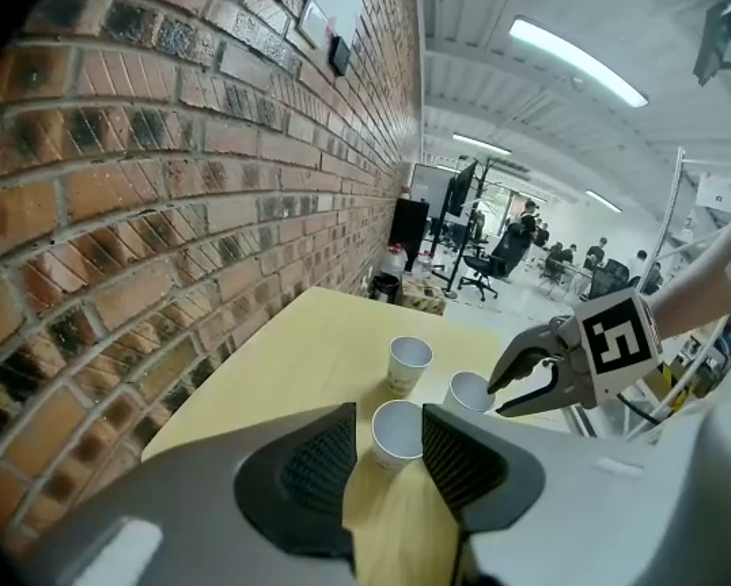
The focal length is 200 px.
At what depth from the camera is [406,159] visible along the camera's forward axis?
237.4 cm

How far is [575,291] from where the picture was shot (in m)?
2.887

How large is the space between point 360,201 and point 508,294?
3.147m

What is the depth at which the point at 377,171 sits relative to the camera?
115.9cm

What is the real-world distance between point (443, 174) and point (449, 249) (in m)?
1.327

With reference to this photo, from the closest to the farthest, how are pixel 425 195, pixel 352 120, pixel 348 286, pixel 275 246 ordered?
pixel 275 246 < pixel 352 120 < pixel 348 286 < pixel 425 195

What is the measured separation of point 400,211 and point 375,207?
1.227m

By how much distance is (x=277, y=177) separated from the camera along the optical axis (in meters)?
0.392

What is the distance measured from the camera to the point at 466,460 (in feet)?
0.181

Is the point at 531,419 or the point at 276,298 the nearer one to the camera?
the point at 531,419

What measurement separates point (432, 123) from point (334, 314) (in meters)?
4.689

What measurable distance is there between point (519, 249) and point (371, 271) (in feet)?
7.002

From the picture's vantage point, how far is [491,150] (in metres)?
3.268

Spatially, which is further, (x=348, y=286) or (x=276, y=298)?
(x=348, y=286)

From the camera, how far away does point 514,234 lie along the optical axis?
238.6 cm

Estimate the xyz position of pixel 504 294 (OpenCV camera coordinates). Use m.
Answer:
(2.282, -0.001, 2.937)

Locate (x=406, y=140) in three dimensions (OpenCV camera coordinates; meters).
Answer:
(0.418, -1.679, 1.952)

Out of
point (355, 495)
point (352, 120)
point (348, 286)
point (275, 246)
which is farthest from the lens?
point (348, 286)

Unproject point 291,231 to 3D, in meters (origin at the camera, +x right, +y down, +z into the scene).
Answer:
(-0.187, -0.155, 0.502)

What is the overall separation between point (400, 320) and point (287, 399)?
13.90 inches

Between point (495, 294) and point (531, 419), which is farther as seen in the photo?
point (495, 294)

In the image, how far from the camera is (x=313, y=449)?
65mm

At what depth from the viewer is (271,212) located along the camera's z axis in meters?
0.407
